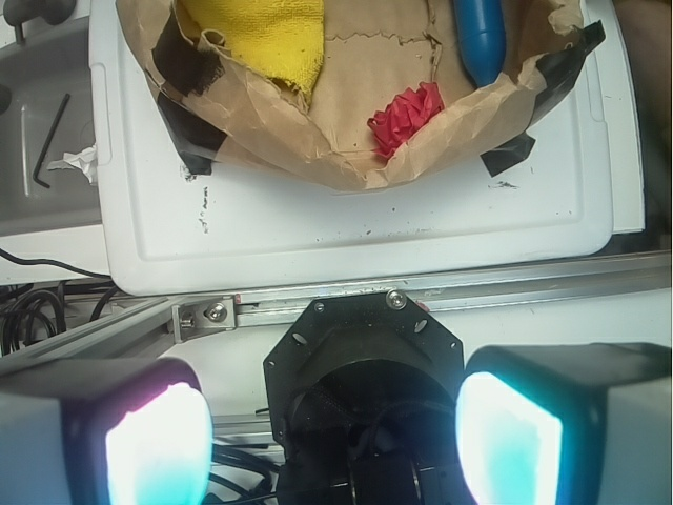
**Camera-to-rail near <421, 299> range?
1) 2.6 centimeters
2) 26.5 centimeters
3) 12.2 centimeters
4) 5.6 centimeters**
2) 26.5 centimeters

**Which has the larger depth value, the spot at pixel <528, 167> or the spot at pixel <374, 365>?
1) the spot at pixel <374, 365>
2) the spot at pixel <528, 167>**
2) the spot at pixel <528, 167>

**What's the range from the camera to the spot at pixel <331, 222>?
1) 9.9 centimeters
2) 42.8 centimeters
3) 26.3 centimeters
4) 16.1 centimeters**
3) 26.3 centimeters

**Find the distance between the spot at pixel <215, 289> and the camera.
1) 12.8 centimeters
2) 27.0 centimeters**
2) 27.0 centimeters

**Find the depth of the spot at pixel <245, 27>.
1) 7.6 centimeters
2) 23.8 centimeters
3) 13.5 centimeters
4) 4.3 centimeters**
2) 23.8 centimeters

